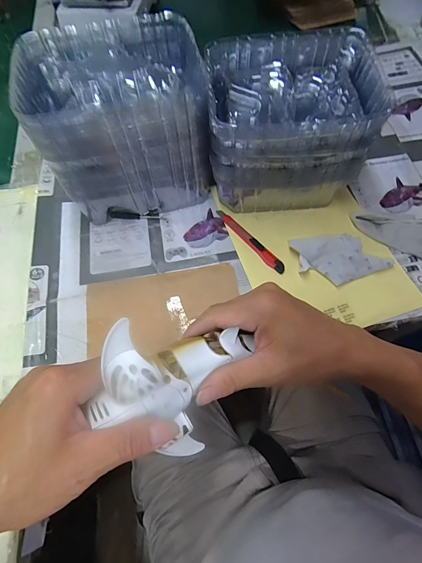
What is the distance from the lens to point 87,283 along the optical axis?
0.429m

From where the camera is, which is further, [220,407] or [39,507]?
[220,407]

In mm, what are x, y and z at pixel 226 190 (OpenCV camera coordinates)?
(22, -129, 427)

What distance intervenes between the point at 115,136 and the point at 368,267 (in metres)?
0.362

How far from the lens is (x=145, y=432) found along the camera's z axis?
8.27 inches

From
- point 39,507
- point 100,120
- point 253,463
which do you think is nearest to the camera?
point 39,507

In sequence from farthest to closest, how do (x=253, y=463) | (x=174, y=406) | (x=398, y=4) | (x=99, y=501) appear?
(x=398, y=4), (x=99, y=501), (x=253, y=463), (x=174, y=406)

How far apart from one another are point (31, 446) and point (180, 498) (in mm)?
339

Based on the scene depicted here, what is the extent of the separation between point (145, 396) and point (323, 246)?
0.312 m

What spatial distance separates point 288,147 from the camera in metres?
0.352

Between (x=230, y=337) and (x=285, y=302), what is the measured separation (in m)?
0.056

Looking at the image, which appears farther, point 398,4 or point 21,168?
point 398,4

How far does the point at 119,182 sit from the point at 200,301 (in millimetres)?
192

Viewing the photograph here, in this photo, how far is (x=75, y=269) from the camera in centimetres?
43.9

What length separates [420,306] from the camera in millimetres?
400

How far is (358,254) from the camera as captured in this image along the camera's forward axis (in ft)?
1.349

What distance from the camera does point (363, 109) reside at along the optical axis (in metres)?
0.379

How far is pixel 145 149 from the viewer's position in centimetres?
36.0

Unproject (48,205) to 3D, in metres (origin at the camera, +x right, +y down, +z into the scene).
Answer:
(-0.260, -0.121, 0.483)

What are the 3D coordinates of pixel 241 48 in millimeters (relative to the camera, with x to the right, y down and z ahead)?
(39, -305, 394)

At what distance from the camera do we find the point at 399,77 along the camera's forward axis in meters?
0.592

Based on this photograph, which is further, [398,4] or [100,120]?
[398,4]

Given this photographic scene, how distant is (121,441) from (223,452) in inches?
11.61
